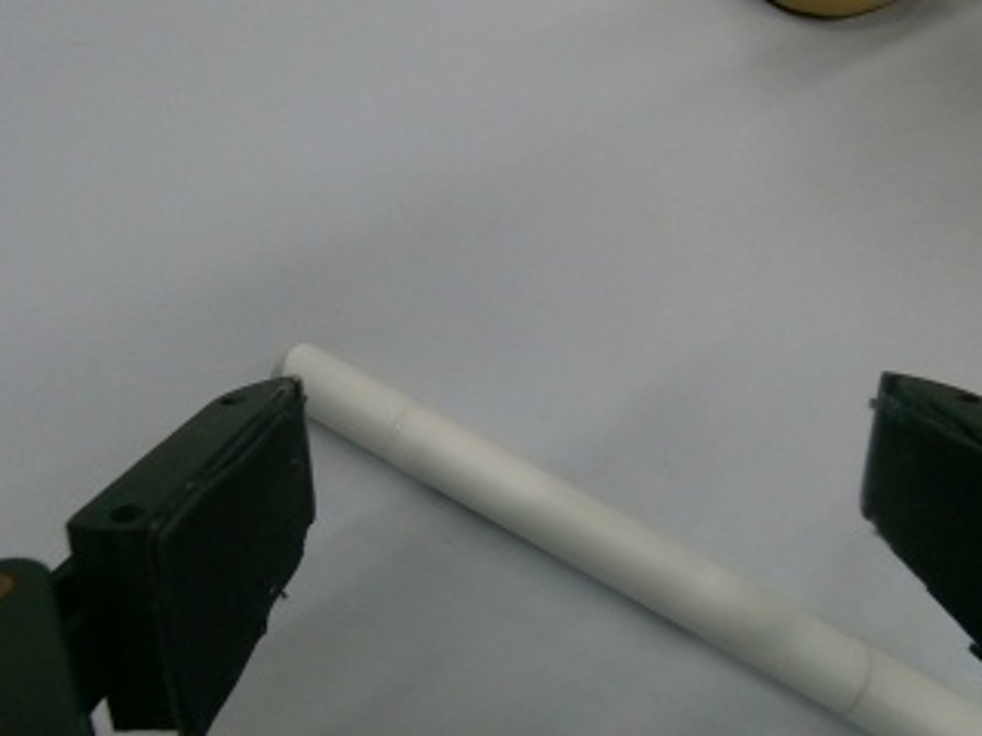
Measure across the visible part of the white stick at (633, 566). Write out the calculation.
True size ≈ 1.3 cm
Endpoints: (619, 593), (653, 531)
Size in pixels = √((653 - 619)² + (593 - 531)²) = 71 px
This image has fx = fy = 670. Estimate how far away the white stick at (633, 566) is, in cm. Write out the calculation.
Distance from the camera = focal length × true size / size in pixels = 670 × 1.3 / 71 = 12.3 cm
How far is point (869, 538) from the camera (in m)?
0.133
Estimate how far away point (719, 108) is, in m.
0.196
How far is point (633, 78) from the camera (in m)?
0.200
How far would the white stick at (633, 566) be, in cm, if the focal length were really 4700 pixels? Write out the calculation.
Distance from the camera = focal length × true size / size in pixels = 4700 × 1.3 / 71 = 86.1 cm
